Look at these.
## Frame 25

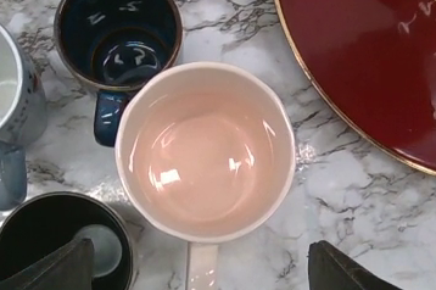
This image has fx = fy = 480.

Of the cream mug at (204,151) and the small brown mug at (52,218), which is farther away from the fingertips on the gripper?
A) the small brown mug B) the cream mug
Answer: B)
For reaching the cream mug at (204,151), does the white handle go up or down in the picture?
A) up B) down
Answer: A)
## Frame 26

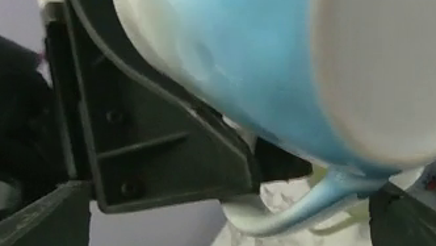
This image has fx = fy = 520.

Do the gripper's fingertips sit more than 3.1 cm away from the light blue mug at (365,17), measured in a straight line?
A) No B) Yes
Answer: B)
